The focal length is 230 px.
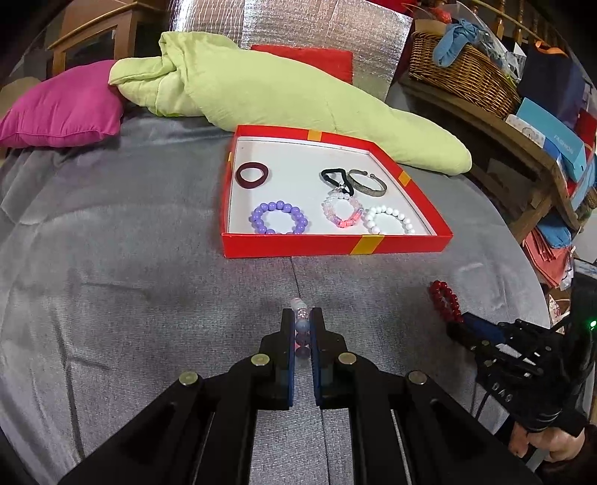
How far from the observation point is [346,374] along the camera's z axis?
0.245 feet

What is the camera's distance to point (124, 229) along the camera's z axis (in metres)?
0.19

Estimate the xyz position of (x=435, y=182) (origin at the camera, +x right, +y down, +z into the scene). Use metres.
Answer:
(0.312, -0.167, 0.432)

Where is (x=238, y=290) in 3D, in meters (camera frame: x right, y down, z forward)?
(-0.048, 0.028, 0.177)

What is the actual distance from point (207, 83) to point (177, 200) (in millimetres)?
226

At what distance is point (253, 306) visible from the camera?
17.1 cm

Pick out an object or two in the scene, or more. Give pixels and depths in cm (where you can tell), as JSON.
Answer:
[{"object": "purple bead bracelet", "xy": [278, 218]}, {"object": "light green quilt", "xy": [261, 90], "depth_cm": 31.2}, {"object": "pink pillow", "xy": [63, 108]}, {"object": "wicker basket", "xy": [459, 75]}, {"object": "silver bangle", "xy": [368, 183]}, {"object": "shallow red box", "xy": [336, 244], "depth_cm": 20.9}]

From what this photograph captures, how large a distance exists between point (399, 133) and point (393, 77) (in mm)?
717

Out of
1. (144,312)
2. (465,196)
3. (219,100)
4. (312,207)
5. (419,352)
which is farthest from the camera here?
(465,196)

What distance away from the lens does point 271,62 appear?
0.31 m

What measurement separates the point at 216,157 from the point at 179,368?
30.2 centimetres

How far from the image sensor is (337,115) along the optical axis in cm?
36.5

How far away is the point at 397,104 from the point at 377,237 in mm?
1085

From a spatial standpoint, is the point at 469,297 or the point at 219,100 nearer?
the point at 469,297

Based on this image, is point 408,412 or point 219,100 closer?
point 408,412

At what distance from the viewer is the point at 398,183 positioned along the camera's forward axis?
13.36 inches

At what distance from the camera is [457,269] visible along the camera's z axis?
0.24m

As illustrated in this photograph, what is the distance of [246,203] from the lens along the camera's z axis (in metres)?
0.25
